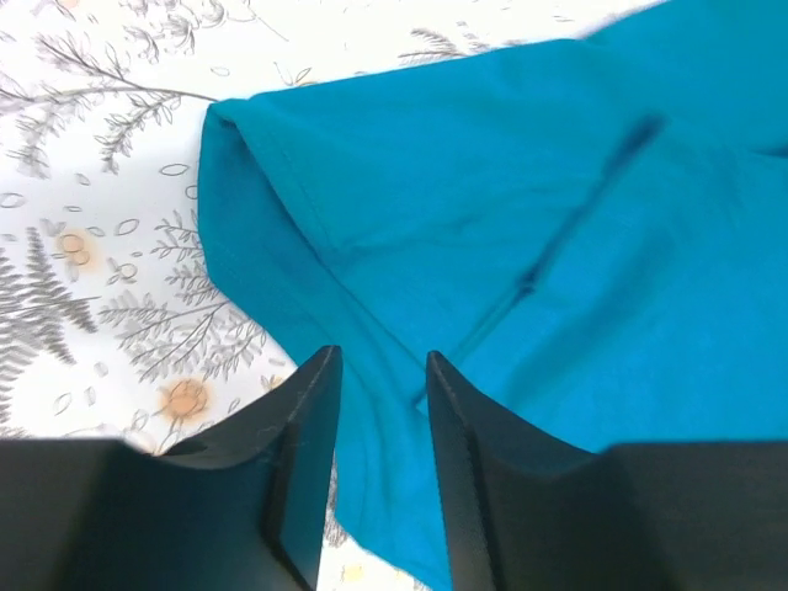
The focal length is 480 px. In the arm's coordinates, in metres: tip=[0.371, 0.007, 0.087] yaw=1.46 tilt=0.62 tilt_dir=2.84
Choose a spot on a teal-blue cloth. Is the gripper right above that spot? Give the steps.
Teal-blue cloth: pixel (376, 208)
Spot straight below the gripper: (361, 298)
Error right in the image ≈ 0.007 m
Error up in the image ≈ 0.040 m
Image right, in the arm's axes = (cos(yaw), sin(yaw)) = (cos(1.46), sin(1.46)) = (0.111, 0.994)
Image up, in the arm's axes = (-sin(yaw), cos(yaw)) = (-0.994, 0.111)
Move = error right · image right + error up · image up = 0.007 · (0.111, 0.994) + 0.040 · (-0.994, 0.111) = (-0.039, 0.011) m
Target = tip + move = (0.371, 0.007) + (-0.039, 0.011) = (0.332, 0.018) m
Length of the move = √((-0.039)² + 0.011²) = 0.041 m
Lined up (within 0.02 m)? 0.041 ≥ 0.02, so no
